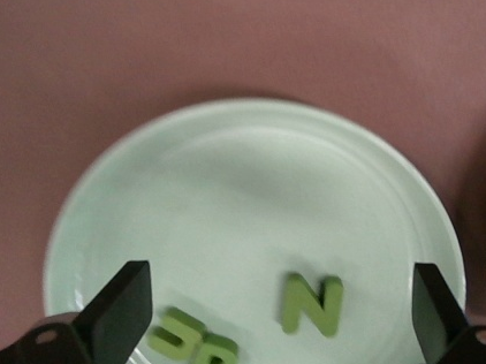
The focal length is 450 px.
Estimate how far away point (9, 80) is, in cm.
21.4
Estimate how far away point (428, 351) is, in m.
0.13
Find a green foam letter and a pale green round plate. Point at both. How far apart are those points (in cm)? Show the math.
Green foam letter: at (180, 333), depth ≈ 23.1 cm
Pale green round plate: at (238, 194), depth ≈ 22.3 cm
Difference across the image ≈ 8.1 cm
Depth difference = 23.1 - 22.3 = 0.8 cm
Straight-line distance = sqrt(difference across the image^2 + depth difference^2) = sqrt(8.1^2 + 0.8^2) = 8.1 cm
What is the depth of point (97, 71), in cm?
21.5
